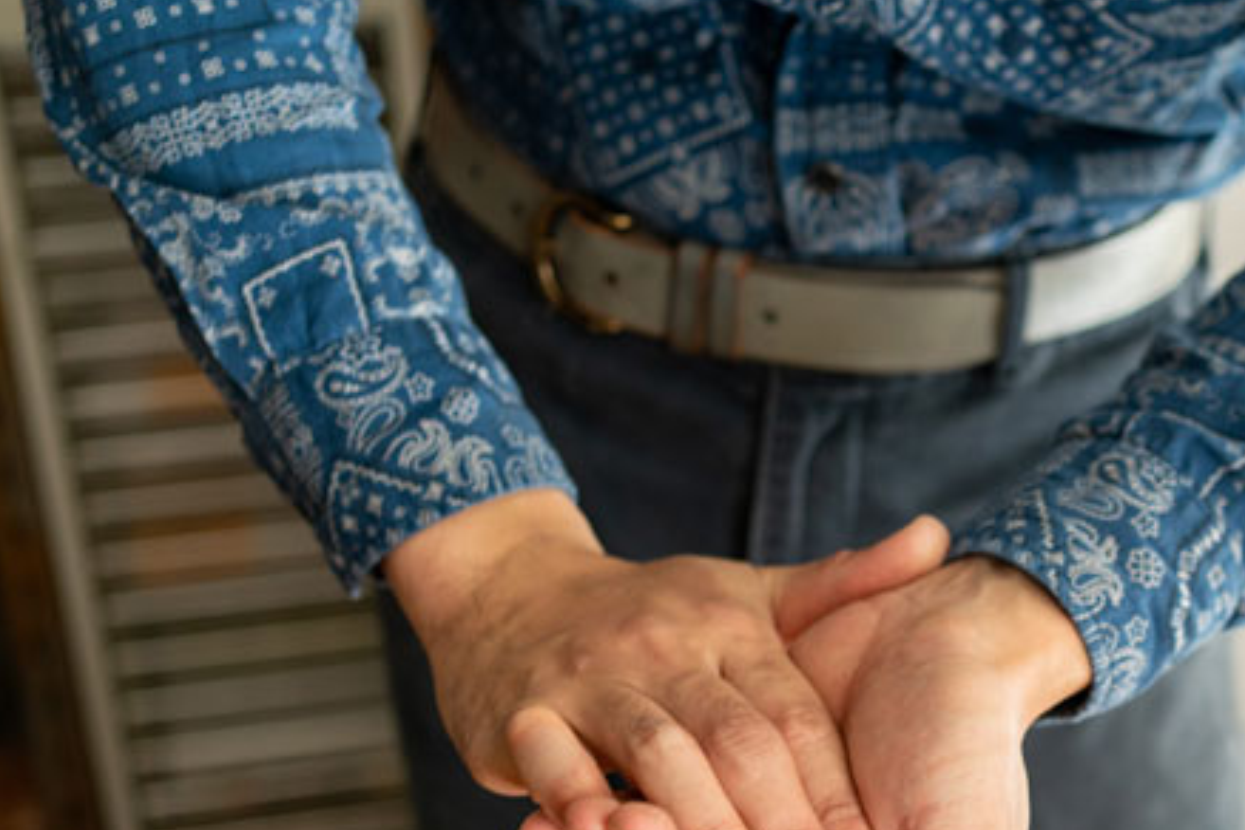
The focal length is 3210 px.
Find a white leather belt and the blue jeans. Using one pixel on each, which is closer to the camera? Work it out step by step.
White leather belt: at (791, 294), depth: about 118.4 cm
Blue jeans: at (1101, 791), depth: about 130.9 cm
Comparison: 118.4 < 130.9
Closer: white leather belt
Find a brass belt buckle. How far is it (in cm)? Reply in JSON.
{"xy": [550, 254], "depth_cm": 121.6}
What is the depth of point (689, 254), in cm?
118.7
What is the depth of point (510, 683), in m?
1.054
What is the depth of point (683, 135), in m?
1.165
